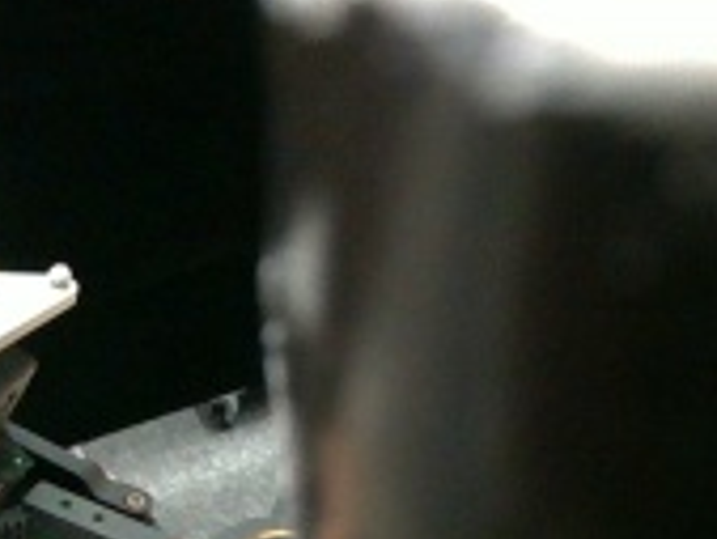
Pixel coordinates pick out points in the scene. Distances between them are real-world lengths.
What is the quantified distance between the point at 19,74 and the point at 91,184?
172 mm

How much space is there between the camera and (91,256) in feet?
4.381

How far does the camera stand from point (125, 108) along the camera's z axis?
1.270 m

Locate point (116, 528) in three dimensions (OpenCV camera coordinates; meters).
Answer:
(-0.069, 0.075, 0.266)

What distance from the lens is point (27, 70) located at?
1190 millimetres

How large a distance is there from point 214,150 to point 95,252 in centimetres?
22.2

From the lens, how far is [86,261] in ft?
4.379

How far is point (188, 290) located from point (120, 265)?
0.119 meters

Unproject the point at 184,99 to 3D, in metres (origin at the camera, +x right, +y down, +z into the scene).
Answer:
(-0.236, -0.231, 1.310)

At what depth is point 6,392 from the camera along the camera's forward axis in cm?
23.7

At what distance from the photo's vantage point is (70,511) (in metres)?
0.263

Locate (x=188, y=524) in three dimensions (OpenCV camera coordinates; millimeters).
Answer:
(-268, 406, 1460)

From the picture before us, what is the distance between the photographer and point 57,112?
48.41 inches

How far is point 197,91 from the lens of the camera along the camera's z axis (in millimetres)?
1314

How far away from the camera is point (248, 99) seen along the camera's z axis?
1359 mm

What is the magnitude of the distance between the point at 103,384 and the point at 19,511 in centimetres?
121.5
